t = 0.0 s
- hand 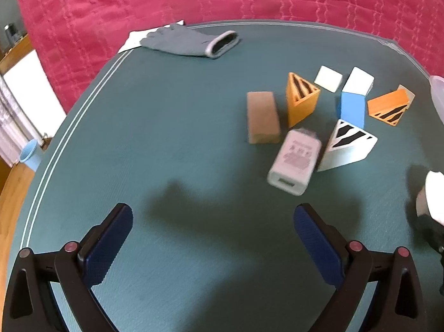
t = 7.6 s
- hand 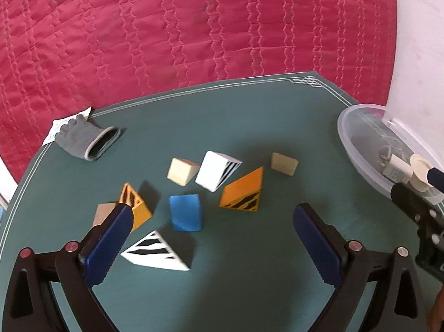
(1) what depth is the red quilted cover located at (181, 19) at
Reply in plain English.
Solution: 15.1 inches.
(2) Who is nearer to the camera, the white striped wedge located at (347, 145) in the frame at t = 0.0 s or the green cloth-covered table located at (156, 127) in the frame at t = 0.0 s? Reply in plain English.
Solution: The white striped wedge.
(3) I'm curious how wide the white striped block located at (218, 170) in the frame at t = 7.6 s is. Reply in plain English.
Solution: roughly 1.4 inches
